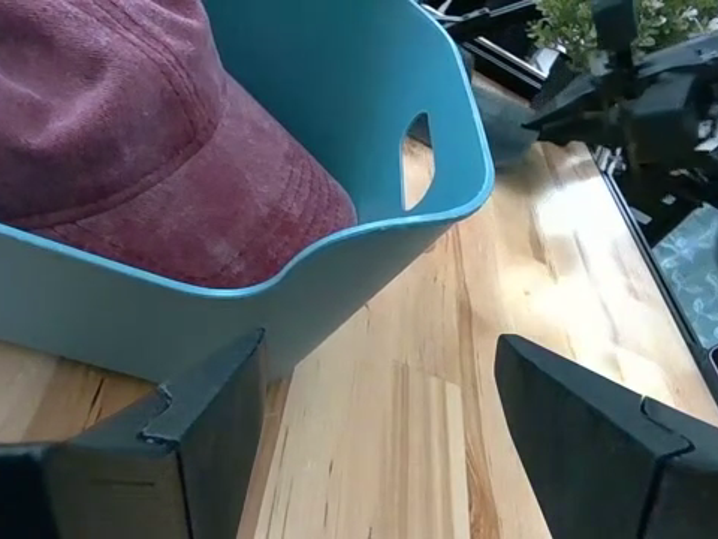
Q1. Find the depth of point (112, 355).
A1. ~15.6 cm

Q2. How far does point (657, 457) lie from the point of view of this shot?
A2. ~6.0 cm

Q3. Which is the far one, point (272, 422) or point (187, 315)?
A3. point (272, 422)

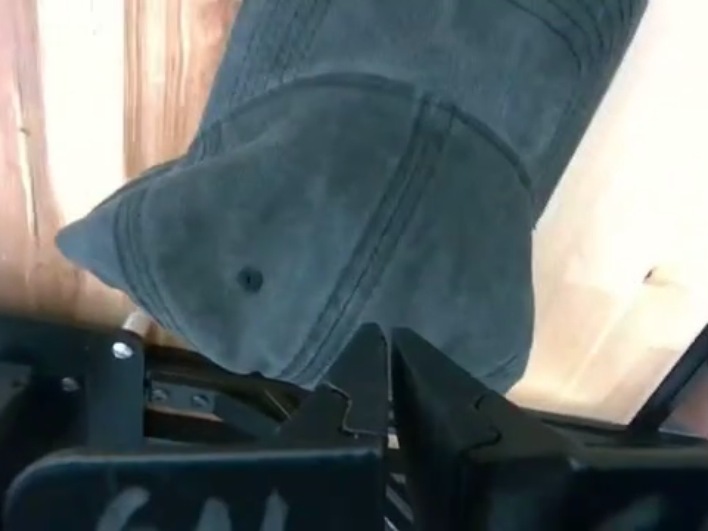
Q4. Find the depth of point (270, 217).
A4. ~16.1 cm

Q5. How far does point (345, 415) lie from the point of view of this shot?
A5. ~6.6 cm

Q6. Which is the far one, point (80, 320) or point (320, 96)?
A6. point (80, 320)

